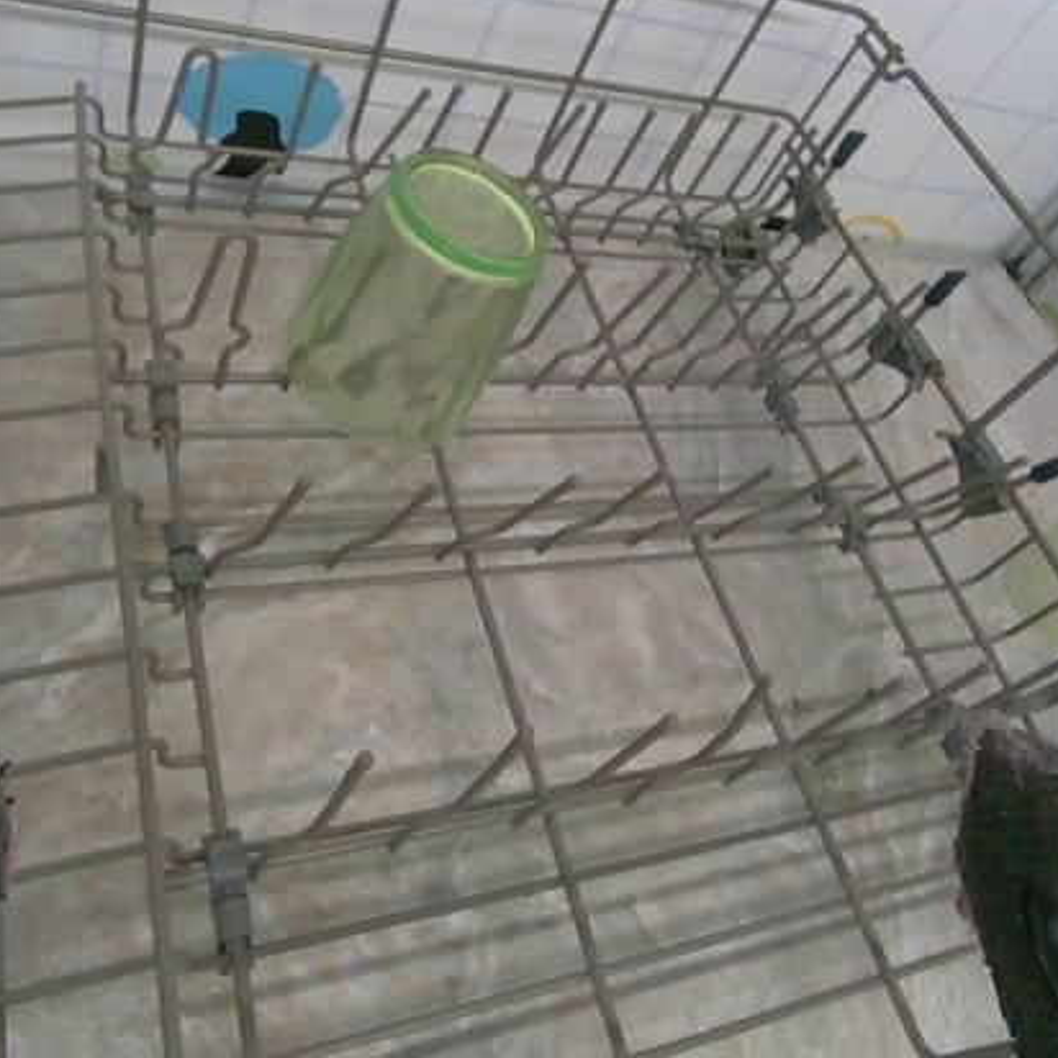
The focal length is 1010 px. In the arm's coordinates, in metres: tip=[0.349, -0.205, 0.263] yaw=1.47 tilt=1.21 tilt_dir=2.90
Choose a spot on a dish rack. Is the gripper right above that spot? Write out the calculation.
Dish rack: pixel (537, 735)
Spot straight below the gripper: below the image
Gap right in the image ≈ 0.118 m
Gap up in the image ≈ 0.132 m
Image right, in the arm's axes = (cos(yaw), sin(yaw)) = (cos(1.47), sin(1.47)) = (0.101, 0.995)
Image up, in the arm's axes = (-sin(yaw), cos(yaw)) = (-0.995, 0.101)
Move = gap right × image right + gap up × image up = 0.118 × (0.101, 0.995) + 0.132 × (-0.995, 0.101) = (-0.119, 0.131) m
New position = tip + move = (0.349, -0.205) + (-0.119, 0.131) = (0.230, -0.074) m
Distance to move = √((-0.119)² + 0.131²) = 0.177 m
Lined up (within 0.02 m)? 0.177 ≥ 0.02, so no
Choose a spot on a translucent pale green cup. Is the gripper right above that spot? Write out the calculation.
Translucent pale green cup: pixel (401, 327)
Spot straight below the gripper: below the image
Gap right in the image ≈ 0.027 m
Gap up in the image ≈ 0.226 m
Image right, in the arm's axes = (cos(yaw), sin(yaw)) = (cos(1.47), sin(1.47)) = (0.101, 0.995)
Image up, in the arm's axes = (-sin(yaw), cos(yaw)) = (-0.995, 0.101)
Move = gap right × image right + gap up × image up = 0.027 × (0.101, 0.995) + 0.226 × (-0.995, 0.101) = (-0.222, 0.050) m
New position = tip + move = (0.349, -0.205) + (-0.222, 0.050) = (0.127, -0.155) m
Distance to move = √((-0.222)² + 0.050²) = 0.228 m
Lined up (within 0.02 m)? 0.228 ≥ 0.02, so no
